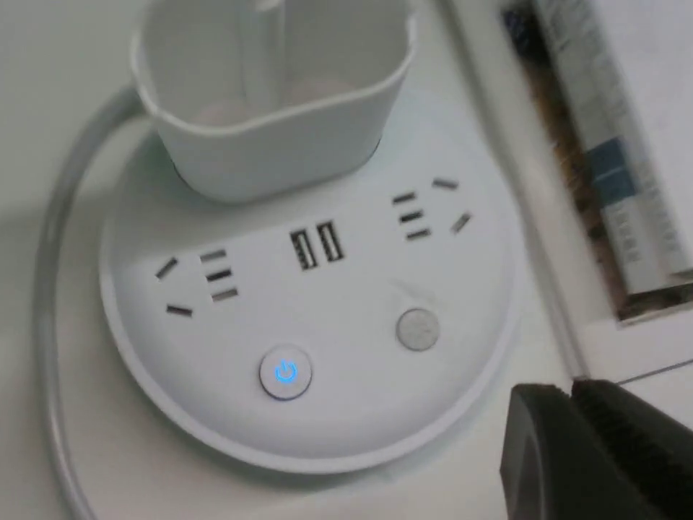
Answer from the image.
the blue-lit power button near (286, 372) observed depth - 198 mm.
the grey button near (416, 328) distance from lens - 207 mm.
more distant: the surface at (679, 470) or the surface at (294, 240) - The surface at (294, 240).
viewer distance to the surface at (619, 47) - 237 mm.
